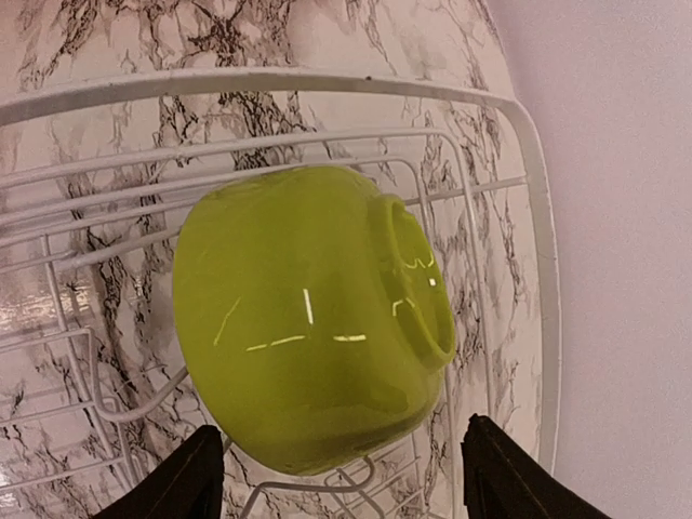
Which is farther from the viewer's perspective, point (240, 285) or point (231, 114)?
point (231, 114)

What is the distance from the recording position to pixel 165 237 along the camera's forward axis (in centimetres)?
16.8

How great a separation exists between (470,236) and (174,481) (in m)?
0.279

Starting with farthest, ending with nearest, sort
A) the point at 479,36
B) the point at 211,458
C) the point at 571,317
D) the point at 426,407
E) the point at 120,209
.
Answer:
the point at 571,317, the point at 479,36, the point at 120,209, the point at 426,407, the point at 211,458

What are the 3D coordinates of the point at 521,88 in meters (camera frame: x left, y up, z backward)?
(-0.210, 0.192, -0.359)

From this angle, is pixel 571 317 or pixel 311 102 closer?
pixel 311 102

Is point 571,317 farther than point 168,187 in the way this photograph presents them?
Yes

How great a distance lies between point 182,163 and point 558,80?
38.2 centimetres

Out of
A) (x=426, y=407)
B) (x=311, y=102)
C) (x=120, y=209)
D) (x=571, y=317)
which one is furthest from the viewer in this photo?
(x=571, y=317)

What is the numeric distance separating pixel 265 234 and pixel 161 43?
15.0 cm

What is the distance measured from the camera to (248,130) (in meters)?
0.191

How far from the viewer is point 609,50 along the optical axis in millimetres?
267

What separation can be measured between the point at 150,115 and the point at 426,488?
33.3 cm

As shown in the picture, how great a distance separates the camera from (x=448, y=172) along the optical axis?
0.918 feet

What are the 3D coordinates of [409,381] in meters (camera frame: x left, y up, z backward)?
(-0.020, -0.034, -0.097)

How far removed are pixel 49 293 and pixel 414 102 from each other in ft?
0.869

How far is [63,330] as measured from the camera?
0.139 meters

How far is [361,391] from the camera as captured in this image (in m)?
0.090

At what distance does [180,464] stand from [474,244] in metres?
0.275

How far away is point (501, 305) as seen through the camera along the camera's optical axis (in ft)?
1.048

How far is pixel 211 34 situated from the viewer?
17.7cm

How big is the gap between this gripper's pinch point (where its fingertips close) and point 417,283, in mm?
55

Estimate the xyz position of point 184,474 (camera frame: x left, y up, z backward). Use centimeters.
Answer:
(3.4, -4.8, -6.8)

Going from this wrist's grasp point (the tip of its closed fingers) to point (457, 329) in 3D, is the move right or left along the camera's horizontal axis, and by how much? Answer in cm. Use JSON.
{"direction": "right", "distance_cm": 9.5}

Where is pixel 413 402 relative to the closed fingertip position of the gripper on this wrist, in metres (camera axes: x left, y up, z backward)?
(-0.021, 0.010, -0.005)

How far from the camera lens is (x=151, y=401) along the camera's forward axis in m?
0.151

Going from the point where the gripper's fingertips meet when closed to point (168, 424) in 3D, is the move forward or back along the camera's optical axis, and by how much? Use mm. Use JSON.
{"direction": "forward", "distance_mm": 71}
